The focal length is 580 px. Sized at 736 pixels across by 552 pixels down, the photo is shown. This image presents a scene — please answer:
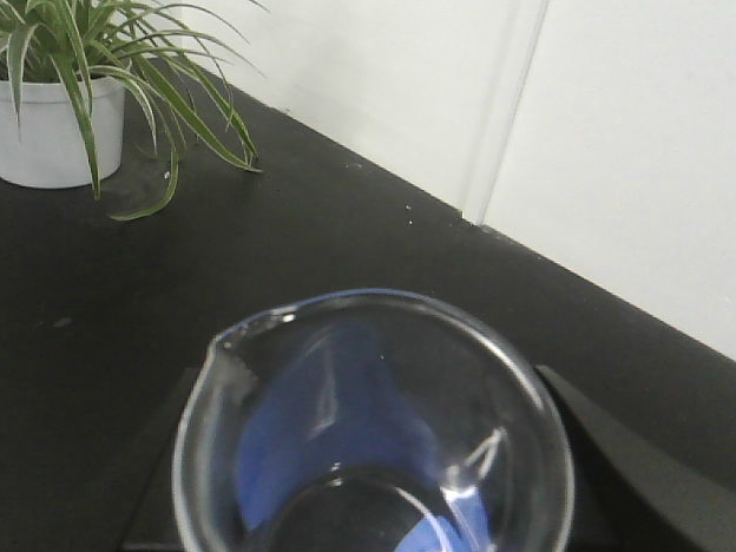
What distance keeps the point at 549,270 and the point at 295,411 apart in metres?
0.622

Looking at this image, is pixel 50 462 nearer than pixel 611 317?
Yes

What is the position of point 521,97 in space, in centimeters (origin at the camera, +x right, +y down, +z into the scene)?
(17.9, -20.9, 67.9)

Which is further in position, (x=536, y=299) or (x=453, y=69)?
(x=453, y=69)

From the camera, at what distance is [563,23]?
2.034 ft

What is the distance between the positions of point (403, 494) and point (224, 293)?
0.477 meters

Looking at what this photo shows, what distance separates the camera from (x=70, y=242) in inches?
23.77

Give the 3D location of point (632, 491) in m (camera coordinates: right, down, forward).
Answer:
(0.036, 0.029, 0.082)

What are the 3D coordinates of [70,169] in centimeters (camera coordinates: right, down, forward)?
(-34.0, -12.2, 66.9)

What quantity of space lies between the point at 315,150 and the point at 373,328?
817 millimetres

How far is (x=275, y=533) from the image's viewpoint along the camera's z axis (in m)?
0.111

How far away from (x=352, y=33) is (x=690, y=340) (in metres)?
0.592

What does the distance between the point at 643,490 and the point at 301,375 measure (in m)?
0.061

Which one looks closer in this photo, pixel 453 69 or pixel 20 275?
pixel 20 275

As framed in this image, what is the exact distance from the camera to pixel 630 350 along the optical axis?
0.590m

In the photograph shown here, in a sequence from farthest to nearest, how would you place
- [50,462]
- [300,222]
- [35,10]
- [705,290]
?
[300,222] > [705,290] > [35,10] > [50,462]

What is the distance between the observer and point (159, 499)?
3.45 inches

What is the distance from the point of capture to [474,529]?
10.8 cm

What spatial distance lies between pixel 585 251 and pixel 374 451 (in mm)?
620

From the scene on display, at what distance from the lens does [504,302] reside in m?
0.627

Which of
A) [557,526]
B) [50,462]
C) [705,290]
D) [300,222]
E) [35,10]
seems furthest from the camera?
[300,222]

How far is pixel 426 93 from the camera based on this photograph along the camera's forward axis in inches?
30.55

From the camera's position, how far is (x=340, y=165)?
85.5 centimetres
